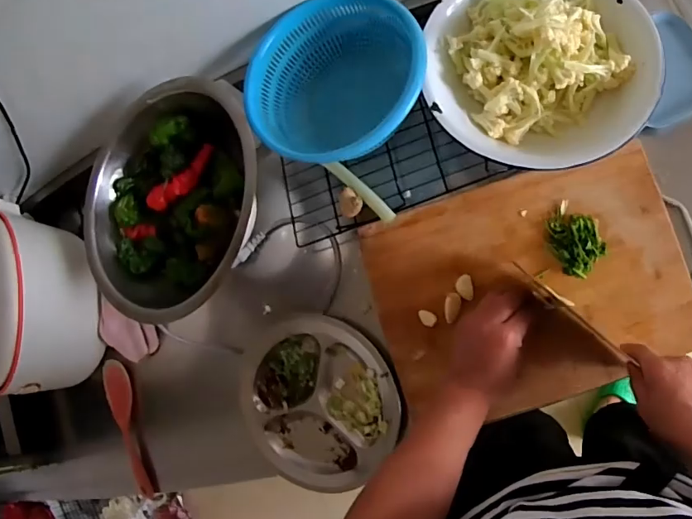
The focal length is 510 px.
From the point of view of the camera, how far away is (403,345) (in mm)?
578

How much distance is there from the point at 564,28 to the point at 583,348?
0.352 m

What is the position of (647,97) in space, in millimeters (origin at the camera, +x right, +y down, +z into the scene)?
(316, -178, 459)

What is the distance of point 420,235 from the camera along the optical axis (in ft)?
1.904

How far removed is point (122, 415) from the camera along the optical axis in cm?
72.8

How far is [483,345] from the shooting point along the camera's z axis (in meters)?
0.467

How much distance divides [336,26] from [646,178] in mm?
431

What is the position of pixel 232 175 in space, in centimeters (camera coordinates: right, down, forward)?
(-13.8, -9.3, 59.0)

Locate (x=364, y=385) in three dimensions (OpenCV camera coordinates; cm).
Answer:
(1.6, 14.9, 60.3)

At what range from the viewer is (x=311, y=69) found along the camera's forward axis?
0.631m

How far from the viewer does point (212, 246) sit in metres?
0.596

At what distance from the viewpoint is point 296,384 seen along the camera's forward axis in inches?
24.96

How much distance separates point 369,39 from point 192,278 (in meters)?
0.371

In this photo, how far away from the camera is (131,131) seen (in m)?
0.605

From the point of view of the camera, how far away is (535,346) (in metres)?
0.515

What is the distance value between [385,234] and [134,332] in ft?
1.385
